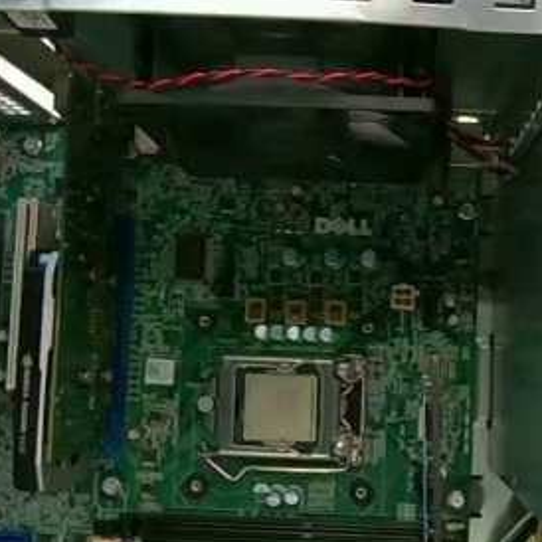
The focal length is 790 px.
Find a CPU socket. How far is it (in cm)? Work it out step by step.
Location: (283, 408)
Edge pixels: (218, 411), (364, 411)
Apparent size = 364 - 218 = 146 px
Real size ≈ 6.6 cm
Distance = focal length · real size / apparent size = 790 · 6.6 / 146 = 35.7 cm
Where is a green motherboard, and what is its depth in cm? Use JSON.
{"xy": [204, 372], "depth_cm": 35.8}
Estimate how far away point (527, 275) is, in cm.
28.3
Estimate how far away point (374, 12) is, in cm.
20.8
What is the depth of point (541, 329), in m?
0.25
